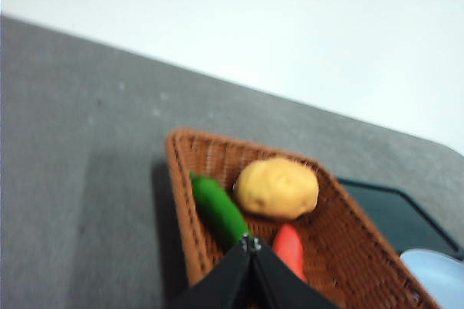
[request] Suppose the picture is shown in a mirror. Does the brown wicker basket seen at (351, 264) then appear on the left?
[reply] yes
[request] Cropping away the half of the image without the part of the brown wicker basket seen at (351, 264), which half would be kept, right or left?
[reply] right
